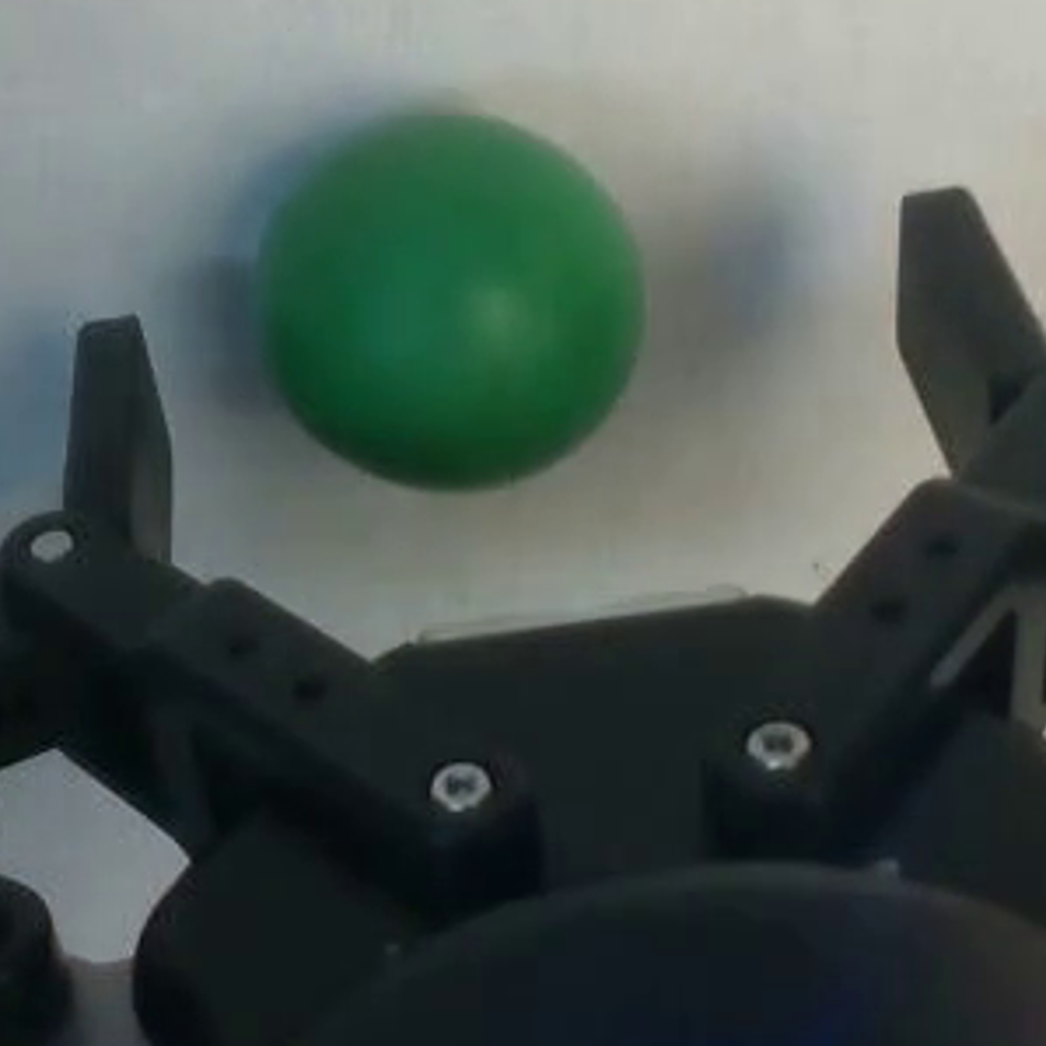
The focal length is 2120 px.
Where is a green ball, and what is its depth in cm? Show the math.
Position in the image: (453, 295)
Endpoints: (282, 204), (617, 400)
Size in pixels = sqrt((617 - 282)^2 + (400 - 204)^2) = 388 px
Real size ≈ 4.4 cm
Depth = focal length * real size / size in pixels = 2120 * 4.4 / 388 = 24.0 cm
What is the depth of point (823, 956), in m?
0.114
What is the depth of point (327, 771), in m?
0.140
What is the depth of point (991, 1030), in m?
0.111
